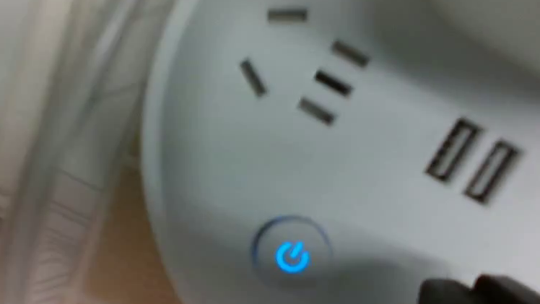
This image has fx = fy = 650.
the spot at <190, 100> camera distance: 14.5 cm
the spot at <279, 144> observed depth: 14.9 cm
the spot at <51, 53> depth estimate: 14.6 cm
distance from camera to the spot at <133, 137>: 15.4 cm
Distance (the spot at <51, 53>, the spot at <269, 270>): 7.1 cm
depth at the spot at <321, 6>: 14.5 cm
